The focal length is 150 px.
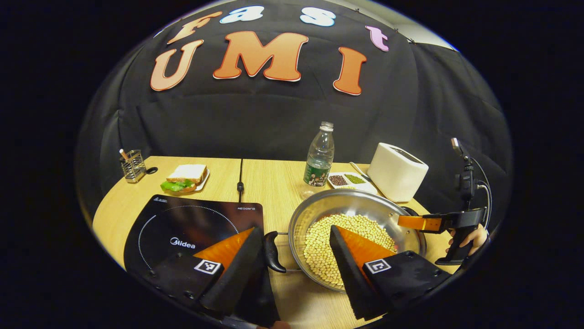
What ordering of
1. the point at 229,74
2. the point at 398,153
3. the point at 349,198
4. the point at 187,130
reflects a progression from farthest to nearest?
the point at 187,130
the point at 229,74
the point at 398,153
the point at 349,198

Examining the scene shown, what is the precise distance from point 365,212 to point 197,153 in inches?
27.63

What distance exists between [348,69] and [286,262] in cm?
81.4

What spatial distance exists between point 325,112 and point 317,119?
2.11 inches

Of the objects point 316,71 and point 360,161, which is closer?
point 316,71

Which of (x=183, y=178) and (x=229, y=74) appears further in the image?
(x=229, y=74)

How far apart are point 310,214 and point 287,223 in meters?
0.06

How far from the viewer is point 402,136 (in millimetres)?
713

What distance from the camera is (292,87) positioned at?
0.52m

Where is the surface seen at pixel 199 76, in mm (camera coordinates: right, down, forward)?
(-399, -438, 418)

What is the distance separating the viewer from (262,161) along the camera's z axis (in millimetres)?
519

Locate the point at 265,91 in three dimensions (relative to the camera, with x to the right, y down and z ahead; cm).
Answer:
(-10.5, -34.2, 51.1)

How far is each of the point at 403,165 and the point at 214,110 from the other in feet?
2.34

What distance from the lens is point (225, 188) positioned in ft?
1.20

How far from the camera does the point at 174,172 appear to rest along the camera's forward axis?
345 millimetres

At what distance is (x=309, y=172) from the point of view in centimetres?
32.8

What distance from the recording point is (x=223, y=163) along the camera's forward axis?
19.09 inches

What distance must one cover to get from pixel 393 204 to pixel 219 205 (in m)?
0.37

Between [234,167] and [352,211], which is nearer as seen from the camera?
[352,211]

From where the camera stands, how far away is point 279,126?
594 millimetres

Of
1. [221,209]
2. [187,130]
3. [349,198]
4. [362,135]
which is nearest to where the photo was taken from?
[221,209]

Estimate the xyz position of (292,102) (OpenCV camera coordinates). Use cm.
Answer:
(0.3, -30.3, 55.3)

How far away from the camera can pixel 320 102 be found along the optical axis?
1.883 ft
